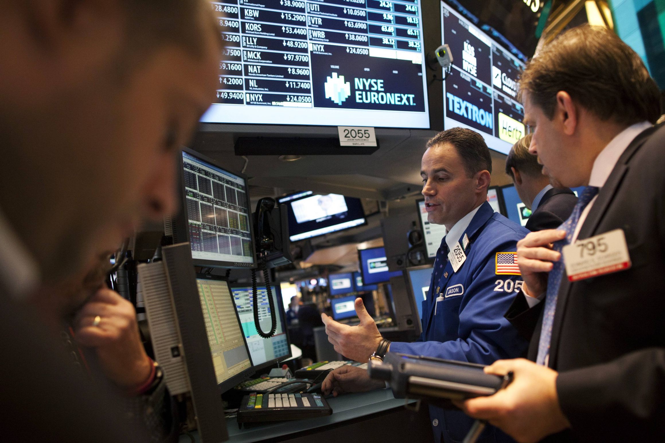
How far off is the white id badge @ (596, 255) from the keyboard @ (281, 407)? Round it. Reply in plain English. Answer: 85 cm
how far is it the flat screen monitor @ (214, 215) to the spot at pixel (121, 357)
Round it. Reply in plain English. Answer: The distance is about 80 cm.
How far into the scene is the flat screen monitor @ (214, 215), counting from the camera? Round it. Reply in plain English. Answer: Depth: 148 cm.
